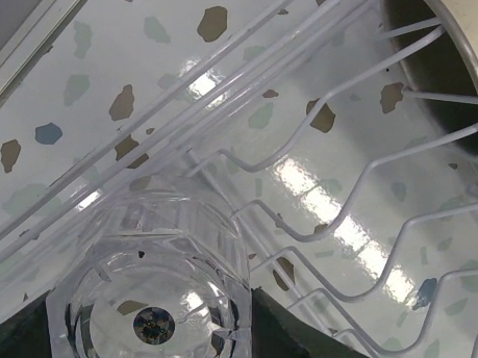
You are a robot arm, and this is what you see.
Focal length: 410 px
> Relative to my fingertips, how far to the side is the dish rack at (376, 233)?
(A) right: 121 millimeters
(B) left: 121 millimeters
A
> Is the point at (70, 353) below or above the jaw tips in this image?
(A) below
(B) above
A
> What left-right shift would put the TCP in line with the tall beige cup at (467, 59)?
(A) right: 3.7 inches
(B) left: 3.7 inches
A
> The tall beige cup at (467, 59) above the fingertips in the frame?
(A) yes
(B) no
A
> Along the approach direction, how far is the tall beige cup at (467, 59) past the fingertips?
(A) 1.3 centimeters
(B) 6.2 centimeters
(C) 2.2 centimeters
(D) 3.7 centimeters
D
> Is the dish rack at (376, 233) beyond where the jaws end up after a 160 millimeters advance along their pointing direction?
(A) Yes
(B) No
B
